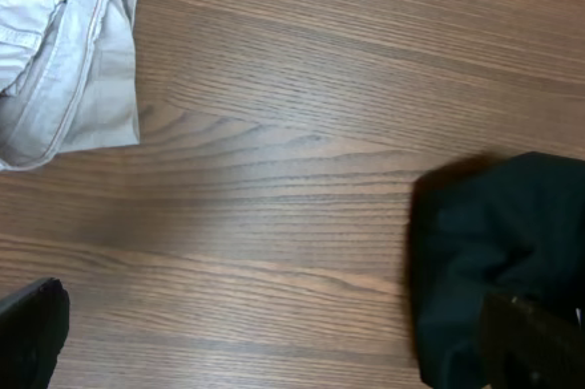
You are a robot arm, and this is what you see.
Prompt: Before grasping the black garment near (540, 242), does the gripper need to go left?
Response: No.

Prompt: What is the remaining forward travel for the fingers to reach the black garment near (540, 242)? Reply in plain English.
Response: Looking down the gripper's axis, the fingertips are behind the black garment near (540, 242) by 22 centimeters.

